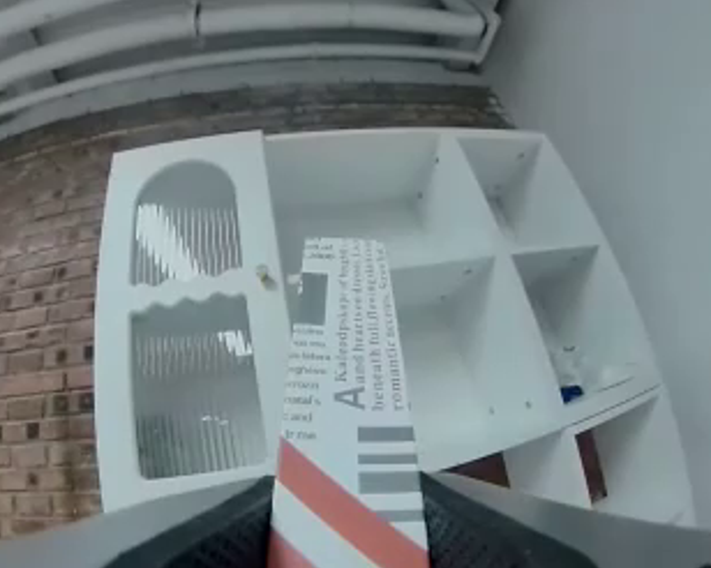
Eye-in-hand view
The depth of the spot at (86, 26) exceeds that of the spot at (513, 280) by 0.251 m.
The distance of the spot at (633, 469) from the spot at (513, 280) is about 0.536 m.
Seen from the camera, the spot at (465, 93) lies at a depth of 1.395 m.
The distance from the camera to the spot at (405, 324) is 0.794 m.
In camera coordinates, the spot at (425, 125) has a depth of 1.243 m.
